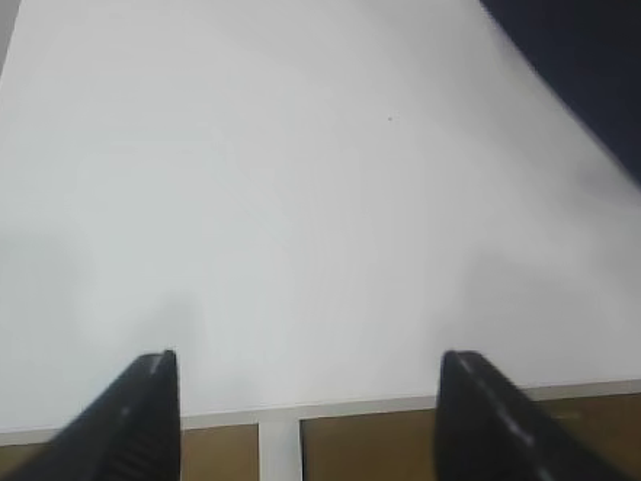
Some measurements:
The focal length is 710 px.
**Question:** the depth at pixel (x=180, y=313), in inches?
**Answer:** 15.2 inches

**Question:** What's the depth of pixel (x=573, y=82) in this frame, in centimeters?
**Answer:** 40.8 centimeters

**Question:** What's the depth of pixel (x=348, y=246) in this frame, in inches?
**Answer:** 15.8 inches

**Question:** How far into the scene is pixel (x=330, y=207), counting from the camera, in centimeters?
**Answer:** 41.7 centimeters

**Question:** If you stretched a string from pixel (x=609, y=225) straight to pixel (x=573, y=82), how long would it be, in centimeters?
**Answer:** 8.3 centimeters

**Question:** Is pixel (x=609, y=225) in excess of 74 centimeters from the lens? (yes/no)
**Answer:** no

